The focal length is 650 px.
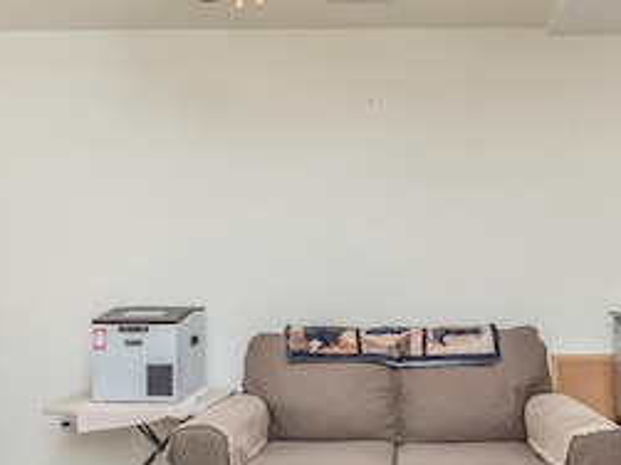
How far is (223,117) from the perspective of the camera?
364cm

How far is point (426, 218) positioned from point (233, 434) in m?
1.59

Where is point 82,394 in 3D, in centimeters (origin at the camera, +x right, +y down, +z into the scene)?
(-112, 83, 334)

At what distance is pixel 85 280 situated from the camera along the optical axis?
3.67 meters

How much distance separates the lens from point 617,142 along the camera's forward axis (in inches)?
130

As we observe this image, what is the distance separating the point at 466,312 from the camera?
3.35 meters

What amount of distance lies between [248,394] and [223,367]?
0.60 m

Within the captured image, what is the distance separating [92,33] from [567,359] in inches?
120

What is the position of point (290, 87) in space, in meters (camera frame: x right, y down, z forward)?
(-0.08, -0.75, 3.59)

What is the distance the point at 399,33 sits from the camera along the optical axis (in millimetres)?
3534

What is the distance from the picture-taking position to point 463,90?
136 inches

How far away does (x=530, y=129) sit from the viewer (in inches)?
134

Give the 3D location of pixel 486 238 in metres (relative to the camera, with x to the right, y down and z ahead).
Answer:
(0.94, 0.04, 3.37)

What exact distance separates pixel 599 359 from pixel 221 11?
2596 mm

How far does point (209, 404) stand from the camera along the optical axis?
2983 millimetres

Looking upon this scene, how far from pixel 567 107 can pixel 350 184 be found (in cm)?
121

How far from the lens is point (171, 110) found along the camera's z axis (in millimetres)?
3680

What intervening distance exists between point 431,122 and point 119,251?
1.81 m
